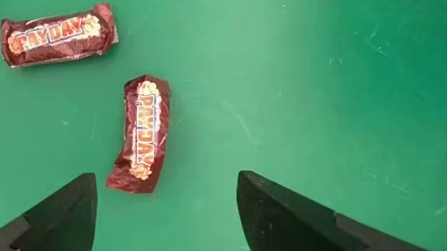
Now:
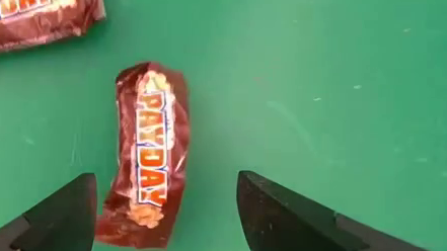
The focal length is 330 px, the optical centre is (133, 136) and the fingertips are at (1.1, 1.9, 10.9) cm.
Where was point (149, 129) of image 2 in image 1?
[144, 118]
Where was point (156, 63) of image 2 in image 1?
[150, 75]
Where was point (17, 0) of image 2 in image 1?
[61, 30]
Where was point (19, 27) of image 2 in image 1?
[61, 48]
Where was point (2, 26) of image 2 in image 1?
[50, 47]
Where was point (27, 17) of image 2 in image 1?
[67, 42]
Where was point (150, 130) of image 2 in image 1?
[145, 119]
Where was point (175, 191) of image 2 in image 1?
[159, 157]
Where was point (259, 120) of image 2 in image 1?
[215, 114]
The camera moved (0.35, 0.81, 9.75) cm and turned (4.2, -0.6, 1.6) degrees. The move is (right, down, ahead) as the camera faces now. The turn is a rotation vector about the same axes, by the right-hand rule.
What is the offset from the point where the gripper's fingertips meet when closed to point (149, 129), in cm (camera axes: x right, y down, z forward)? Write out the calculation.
In image 1: (144, 118)
Lens distortion: small
Without the rotation = (144, 118) rotated by (-4.2, 0.6, -1.6) degrees = (147, 142)
Disparity in y = 142 − 129 = 13 px
Pixels from centre = 142 − 136 = 6 px
Depth = (focal length × move down − pixels from centre × move ahead) / disparity = (330 × 0.81 − 6 × 9.75) / 13 = (267.3 − 58.5) / 13 = 208.8 / 13 = 16.1 cm
Right of the camera = (x − centre x) × depth / focal length = (149 − 133) × 16.1 / 330 = 0.8 cm
Down from the camera = (y − centre y) × depth / focal length = (129 − 136) × 16.1 / 330 = -0.3 cm
From the fingertips = (right, down, depth) − fingertips = (0.8, -0.3, 16.1) − (1.1, 1.9, 10.9) = (-0.3, -2.2, 5.2) cm
If I closed now, would that point be between the fingertips? no
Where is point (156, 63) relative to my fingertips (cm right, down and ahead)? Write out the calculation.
In image 1: (150, 75)
Lens distortion: small
Without the rotation = (150, 75) rotated by (-4.2, 0.6, -1.6) degrees = (152, 99)
Disparity in y = 99 − 63 = 36 px
Pixels from centre = 99 − 136 = -37 px
Depth = (focal length × move down − pixels from centre × move ahead) / disparity = (330 × 0.81 − (-37) × 9.75) / 36 = (267.3 − (-360.75)) / 36 = 628.05 / 36 = 17.4 cm
Right of the camera = (x − centre x) × depth / focal length = (156 − 133) × 17.4 / 330 = 1.2 cm
Down from the camera = (y − centre y) × depth / focal length = (63 − 136) × 17.4 / 330 = -3.8 cm
From the fingertips = (right, down, depth) − fingertips = (1.2, -3.8, 17.4) − (1.1, 1.9, 10.9) = (0.1, -5.7, 6.5) cm
If I closed now, would that point be between the fingertips? no
